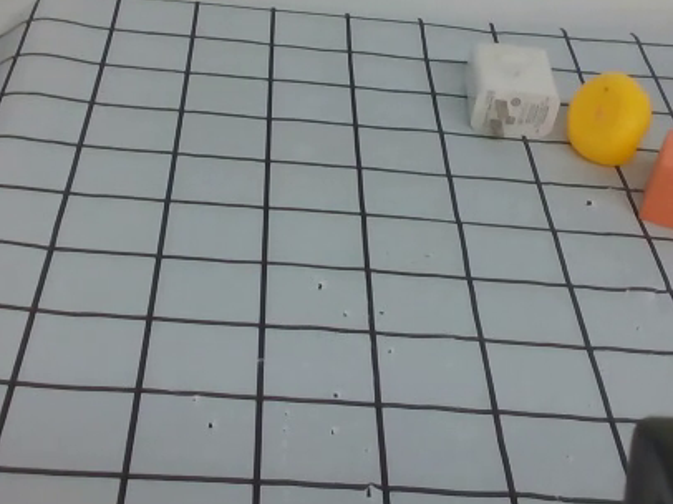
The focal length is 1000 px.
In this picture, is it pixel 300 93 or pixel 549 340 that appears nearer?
pixel 549 340

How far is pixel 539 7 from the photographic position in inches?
26.69

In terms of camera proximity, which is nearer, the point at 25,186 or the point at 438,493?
the point at 438,493

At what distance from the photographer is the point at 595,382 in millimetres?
432

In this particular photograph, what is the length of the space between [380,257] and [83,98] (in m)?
0.193

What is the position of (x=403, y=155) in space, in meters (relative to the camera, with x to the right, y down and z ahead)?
(0.036, -0.053, 0.542)

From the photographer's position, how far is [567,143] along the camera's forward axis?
0.572 meters

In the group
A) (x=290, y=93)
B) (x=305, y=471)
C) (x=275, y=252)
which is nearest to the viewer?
(x=305, y=471)

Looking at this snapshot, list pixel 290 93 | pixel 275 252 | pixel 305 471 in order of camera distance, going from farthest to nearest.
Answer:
1. pixel 290 93
2. pixel 275 252
3. pixel 305 471

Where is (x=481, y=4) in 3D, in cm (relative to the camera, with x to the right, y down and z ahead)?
(9.7, -16.6, 67.2)

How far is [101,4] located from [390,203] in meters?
0.247

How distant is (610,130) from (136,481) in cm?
32.4

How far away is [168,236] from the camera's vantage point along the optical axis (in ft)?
1.526

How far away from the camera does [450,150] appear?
1.806ft

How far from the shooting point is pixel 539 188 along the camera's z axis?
1.755 ft

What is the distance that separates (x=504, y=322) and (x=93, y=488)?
0.638 ft

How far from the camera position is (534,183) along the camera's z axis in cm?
53.8

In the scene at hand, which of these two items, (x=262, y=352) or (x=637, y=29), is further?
(x=637, y=29)

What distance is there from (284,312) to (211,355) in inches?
1.63

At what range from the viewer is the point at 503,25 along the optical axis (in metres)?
0.673

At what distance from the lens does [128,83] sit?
1.833 ft

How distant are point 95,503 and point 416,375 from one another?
0.141m

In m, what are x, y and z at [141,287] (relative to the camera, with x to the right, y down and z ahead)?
(-0.085, 0.016, 0.436)
